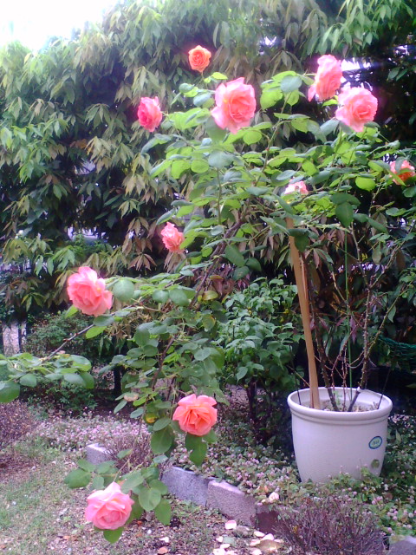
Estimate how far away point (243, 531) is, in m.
1.733
